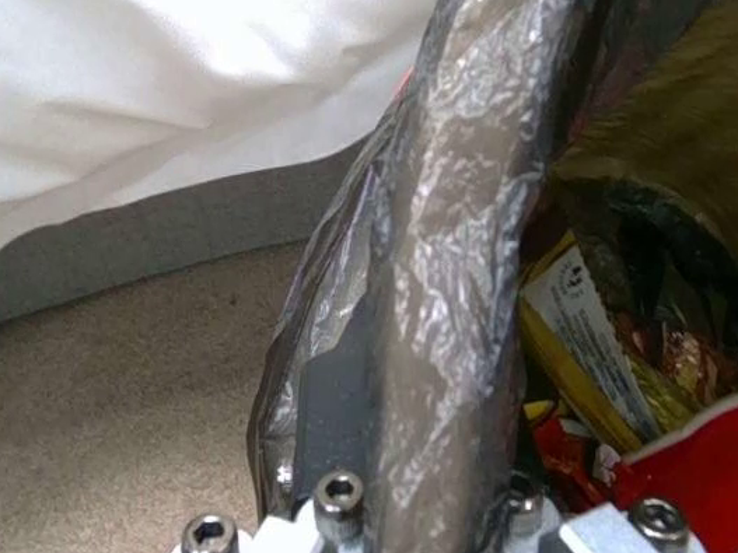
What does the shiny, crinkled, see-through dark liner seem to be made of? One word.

Plastic

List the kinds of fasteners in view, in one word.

Bolts

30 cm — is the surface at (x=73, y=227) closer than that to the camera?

no

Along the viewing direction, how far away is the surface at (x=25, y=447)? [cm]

63 cm

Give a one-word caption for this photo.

Trash

